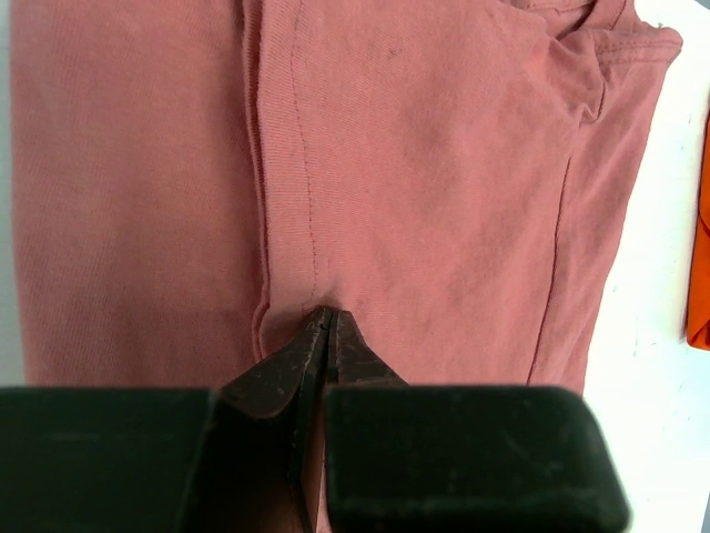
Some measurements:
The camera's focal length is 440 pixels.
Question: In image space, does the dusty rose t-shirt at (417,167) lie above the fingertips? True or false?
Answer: True.

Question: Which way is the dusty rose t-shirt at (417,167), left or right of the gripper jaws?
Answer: Right, judging by the image.

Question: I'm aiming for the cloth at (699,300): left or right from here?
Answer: For the cloth at (699,300), it's right.

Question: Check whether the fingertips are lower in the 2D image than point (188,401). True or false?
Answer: False.

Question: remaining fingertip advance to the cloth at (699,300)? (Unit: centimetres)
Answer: The cloth at (699,300): 12.3 centimetres.

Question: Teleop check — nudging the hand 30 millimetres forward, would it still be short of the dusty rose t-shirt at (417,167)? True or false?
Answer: true

